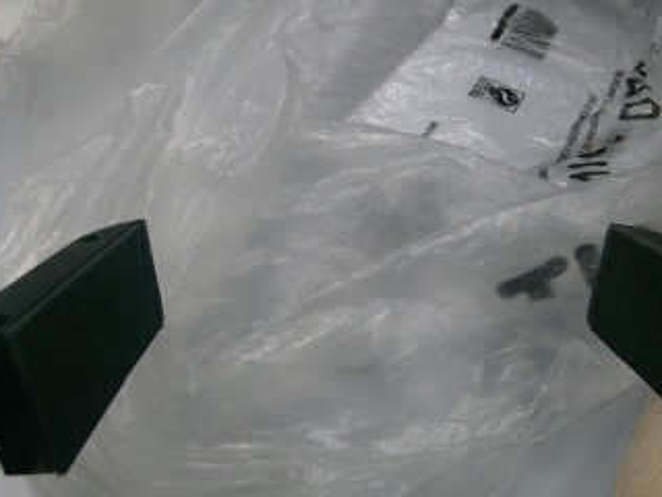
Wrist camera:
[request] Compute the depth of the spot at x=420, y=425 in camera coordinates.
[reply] 121 millimeters
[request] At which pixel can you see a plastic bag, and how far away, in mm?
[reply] x=369, y=270, 140 millimeters
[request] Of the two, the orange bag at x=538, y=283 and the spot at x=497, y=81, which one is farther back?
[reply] Not visible
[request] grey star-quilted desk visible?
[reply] No
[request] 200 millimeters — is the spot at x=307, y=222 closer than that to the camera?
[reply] Yes
